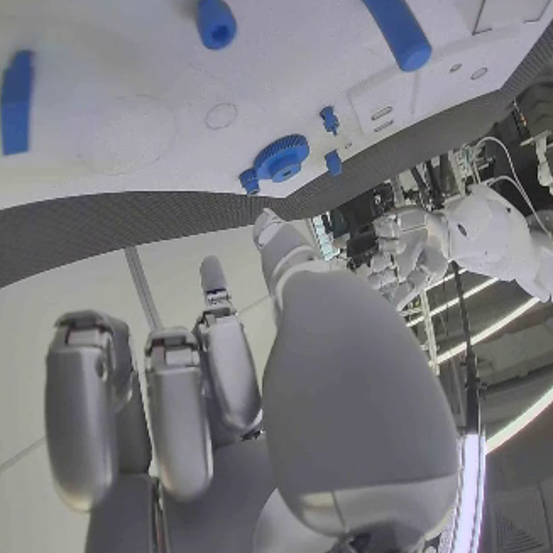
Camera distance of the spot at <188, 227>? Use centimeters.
33.0 cm
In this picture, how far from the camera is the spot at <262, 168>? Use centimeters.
22.5 cm
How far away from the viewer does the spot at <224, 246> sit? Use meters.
1.178 m
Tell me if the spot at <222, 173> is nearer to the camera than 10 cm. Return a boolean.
false
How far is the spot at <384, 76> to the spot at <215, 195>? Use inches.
8.4 in
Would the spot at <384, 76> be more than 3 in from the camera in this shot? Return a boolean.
true
